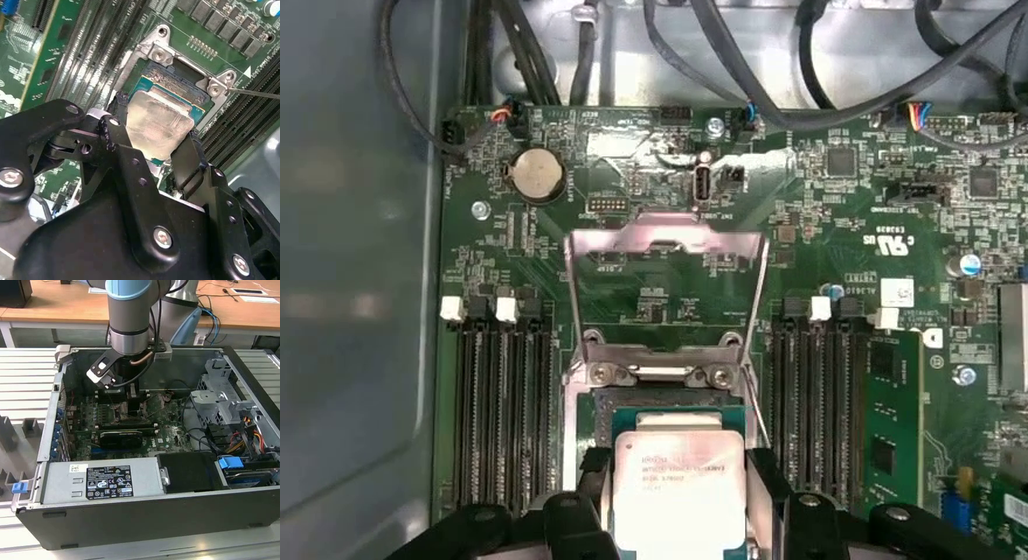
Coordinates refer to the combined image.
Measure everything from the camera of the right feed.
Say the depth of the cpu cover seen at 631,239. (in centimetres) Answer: 18.6 cm
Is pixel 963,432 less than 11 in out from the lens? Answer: Yep
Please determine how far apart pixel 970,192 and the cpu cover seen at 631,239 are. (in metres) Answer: 0.139 m
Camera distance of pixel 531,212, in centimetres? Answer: 18.8 cm
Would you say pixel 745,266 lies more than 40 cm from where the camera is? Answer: Nope
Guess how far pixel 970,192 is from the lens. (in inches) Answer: 7.3 in
